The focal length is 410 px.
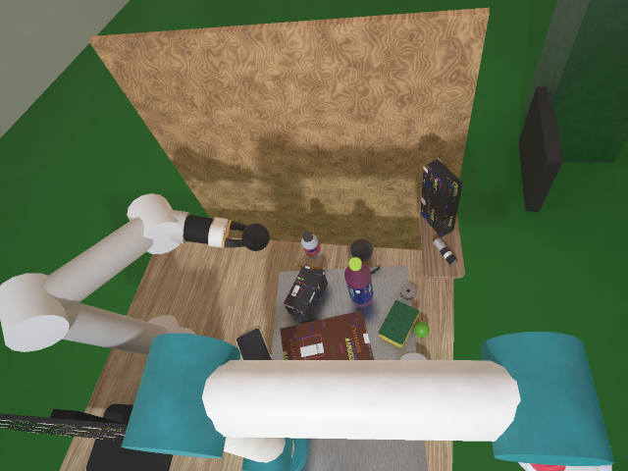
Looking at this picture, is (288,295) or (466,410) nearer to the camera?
(466,410)

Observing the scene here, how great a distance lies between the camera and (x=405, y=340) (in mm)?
1045

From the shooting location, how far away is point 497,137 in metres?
2.26

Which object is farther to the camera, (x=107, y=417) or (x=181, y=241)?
(x=107, y=417)

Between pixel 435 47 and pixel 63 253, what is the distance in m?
2.33

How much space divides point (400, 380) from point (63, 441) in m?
1.98

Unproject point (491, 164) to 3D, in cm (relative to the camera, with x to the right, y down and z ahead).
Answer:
(93.9, -37.7, 217.6)

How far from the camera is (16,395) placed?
76.99 inches

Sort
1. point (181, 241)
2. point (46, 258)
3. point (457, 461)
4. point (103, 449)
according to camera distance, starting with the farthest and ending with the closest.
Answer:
1. point (46, 258)
2. point (457, 461)
3. point (103, 449)
4. point (181, 241)

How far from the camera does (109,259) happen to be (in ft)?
2.74

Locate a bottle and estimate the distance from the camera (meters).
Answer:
[310,245], 1.170 meters

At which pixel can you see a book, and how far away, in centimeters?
(328, 340), 107.7 centimeters

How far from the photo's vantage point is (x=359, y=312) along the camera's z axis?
1.10 metres

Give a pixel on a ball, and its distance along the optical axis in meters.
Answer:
[256, 235], 0.952 meters

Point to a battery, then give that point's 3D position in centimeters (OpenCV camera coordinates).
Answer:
(445, 251), at (31.1, 3.8, 96.9)

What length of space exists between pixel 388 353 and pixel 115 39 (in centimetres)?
105.4

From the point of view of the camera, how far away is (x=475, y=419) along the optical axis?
1.268 feet

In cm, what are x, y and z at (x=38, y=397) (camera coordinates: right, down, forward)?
(-129.3, 76.3, 192.9)

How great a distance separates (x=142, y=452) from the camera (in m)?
1.01

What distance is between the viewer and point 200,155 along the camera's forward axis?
1.38 metres

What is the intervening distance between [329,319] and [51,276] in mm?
648
